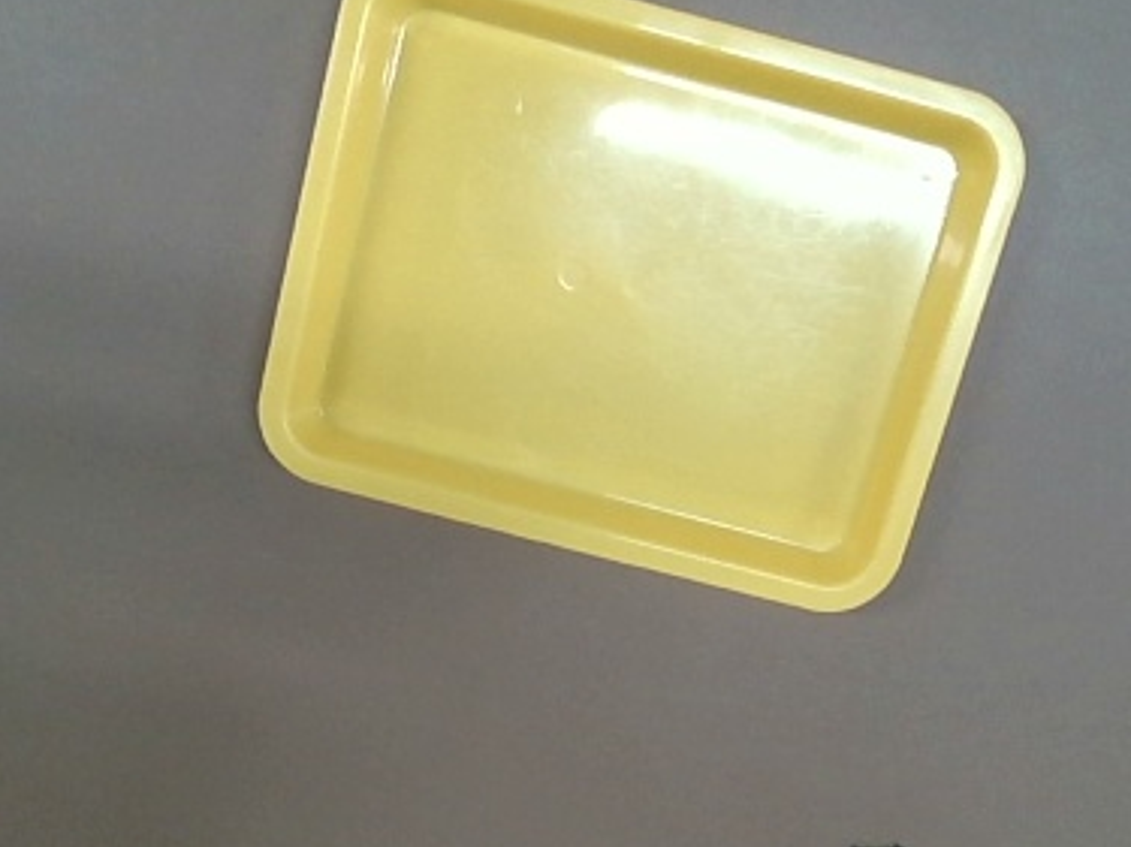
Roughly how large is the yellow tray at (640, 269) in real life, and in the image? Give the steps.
Actual size ≈ 33.1 cm
Opposite edges: (302, 196), (959, 367)
Size in pixels = √((959 − 302)² + (367 − 196)²) = 679 px
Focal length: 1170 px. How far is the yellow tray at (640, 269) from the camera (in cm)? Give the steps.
Depth = focal length × actual size ÷ size in pixels = 1170 × 33.1 ÷ 679 = 57.0 cm
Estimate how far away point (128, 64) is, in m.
0.58
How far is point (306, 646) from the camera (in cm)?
63.8
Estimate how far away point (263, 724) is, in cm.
64.8
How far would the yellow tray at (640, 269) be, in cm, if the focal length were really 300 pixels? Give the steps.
Depth = focal length × actual size ÷ size in pixels = 300 × 33.1 ÷ 679 = 14.6 cm
